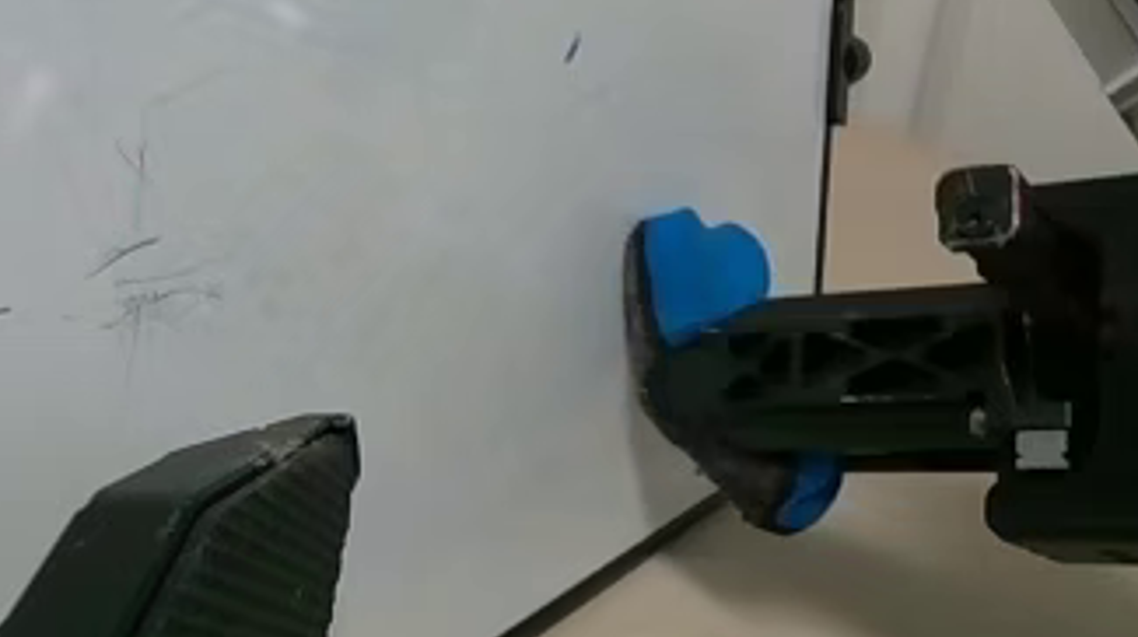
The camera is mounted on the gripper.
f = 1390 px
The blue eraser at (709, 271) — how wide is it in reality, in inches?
about 0.8 inches
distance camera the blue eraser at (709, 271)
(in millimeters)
about 254 millimeters
